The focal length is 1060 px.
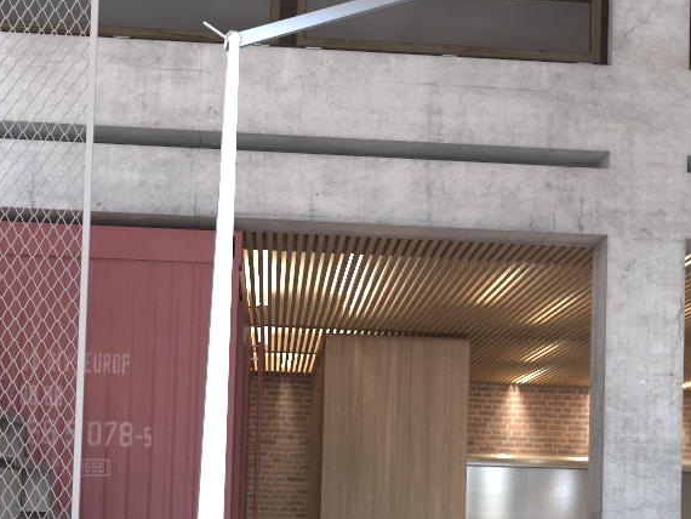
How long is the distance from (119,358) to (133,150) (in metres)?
1.34

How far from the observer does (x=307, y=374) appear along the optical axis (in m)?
14.4

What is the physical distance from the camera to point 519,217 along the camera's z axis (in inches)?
284

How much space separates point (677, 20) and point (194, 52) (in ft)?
10.6

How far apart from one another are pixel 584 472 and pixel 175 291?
29.1ft

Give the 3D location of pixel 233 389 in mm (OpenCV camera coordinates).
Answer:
(-732, 840, 6911)

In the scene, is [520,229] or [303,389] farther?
[303,389]

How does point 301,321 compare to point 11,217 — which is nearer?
point 11,217

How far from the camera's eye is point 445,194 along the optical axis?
721 centimetres

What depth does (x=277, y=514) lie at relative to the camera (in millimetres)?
14281

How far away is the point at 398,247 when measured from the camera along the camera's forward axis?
7721mm

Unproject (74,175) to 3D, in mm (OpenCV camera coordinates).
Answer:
(-1741, -525, 7067)

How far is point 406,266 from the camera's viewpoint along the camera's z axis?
835 cm

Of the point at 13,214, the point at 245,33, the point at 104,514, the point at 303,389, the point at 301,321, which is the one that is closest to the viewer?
the point at 245,33

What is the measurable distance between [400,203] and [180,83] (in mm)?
1626

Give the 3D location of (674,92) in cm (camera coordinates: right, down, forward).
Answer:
(219, -108, 748)

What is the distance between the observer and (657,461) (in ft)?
22.6

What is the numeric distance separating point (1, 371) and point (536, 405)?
952 cm

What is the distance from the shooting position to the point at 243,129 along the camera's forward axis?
23.7ft

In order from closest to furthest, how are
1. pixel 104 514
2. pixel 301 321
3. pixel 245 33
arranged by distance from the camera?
1. pixel 245 33
2. pixel 104 514
3. pixel 301 321

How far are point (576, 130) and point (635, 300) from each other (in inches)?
46.9

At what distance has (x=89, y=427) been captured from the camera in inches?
268
